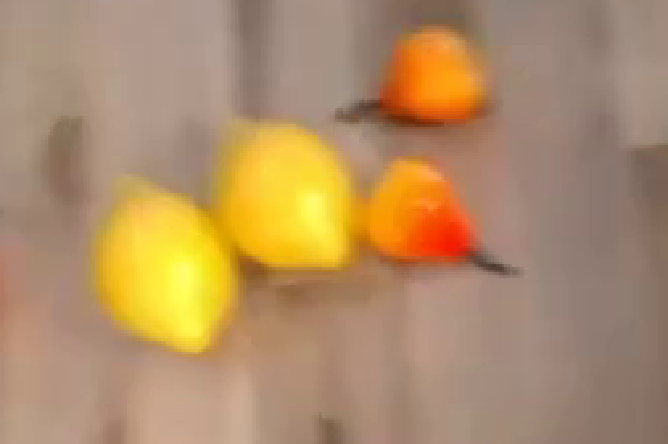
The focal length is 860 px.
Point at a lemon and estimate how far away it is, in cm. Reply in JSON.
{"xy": [162, 252], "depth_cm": 25.3}
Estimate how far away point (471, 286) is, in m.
0.28
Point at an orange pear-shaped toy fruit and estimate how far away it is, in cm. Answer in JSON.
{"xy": [421, 228], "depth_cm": 26.1}
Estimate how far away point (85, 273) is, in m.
0.29
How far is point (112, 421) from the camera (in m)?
0.28
